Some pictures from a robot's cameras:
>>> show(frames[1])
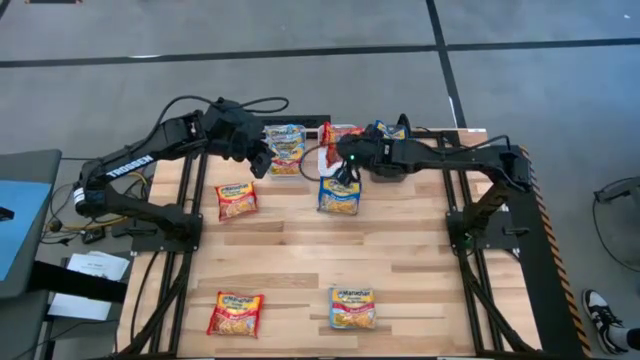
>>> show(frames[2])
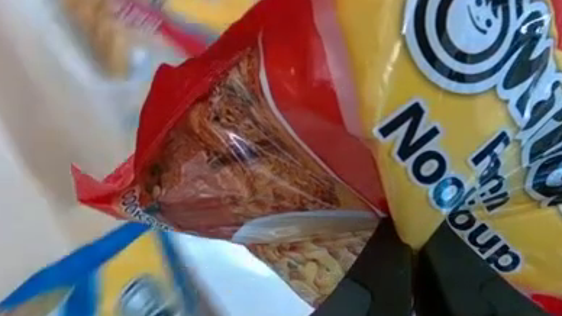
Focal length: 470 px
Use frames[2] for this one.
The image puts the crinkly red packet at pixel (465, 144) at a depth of 8.7 cm.
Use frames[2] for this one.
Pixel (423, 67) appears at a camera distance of 8.3 cm.
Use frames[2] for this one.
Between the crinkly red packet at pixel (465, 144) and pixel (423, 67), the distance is 1.8 cm.
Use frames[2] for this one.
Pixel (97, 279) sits 22.6 cm from the camera.
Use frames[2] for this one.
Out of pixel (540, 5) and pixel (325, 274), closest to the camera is pixel (540, 5).
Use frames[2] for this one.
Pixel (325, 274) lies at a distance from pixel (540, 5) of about 7.8 cm.
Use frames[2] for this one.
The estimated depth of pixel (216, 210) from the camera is 11.4 cm.
